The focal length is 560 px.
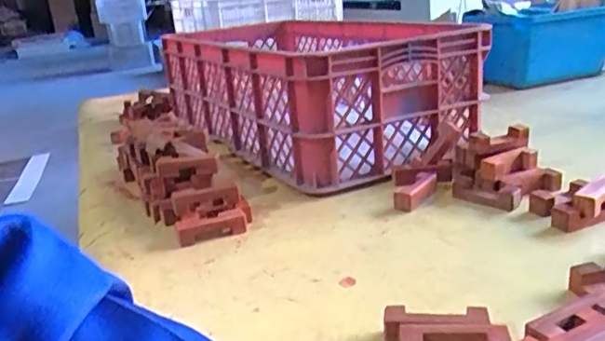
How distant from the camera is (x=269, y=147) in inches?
31.46

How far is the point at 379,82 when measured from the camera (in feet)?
2.327

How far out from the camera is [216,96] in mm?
936

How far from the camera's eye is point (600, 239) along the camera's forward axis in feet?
1.766

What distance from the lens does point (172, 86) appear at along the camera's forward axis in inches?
43.44

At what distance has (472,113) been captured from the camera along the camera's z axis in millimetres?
827

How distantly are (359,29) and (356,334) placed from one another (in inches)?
27.95

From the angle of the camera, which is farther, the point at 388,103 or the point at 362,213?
the point at 388,103

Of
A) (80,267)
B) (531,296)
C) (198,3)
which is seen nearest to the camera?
(80,267)

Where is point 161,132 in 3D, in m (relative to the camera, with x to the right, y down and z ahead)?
(-0.187, -0.050, 0.748)

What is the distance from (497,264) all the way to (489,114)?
0.664 meters

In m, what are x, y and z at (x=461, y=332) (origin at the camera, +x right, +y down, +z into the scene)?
(0.113, 0.115, 0.399)

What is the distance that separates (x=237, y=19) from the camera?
6.209 ft

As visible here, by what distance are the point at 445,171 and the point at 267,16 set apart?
132.8cm

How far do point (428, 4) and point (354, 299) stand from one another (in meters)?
1.899

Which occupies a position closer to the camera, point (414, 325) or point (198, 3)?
point (414, 325)

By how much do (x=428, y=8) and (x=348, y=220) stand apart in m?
1.721

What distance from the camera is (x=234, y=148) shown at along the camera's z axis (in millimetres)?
910

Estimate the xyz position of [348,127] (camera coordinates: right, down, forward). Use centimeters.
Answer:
(5.9, -5.5, 71.5)

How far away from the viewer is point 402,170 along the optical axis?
73.1cm

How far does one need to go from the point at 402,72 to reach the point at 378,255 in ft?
1.615

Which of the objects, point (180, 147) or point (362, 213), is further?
point (180, 147)

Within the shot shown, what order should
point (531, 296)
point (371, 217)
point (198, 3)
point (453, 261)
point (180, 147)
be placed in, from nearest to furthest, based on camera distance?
point (531, 296)
point (453, 261)
point (371, 217)
point (180, 147)
point (198, 3)
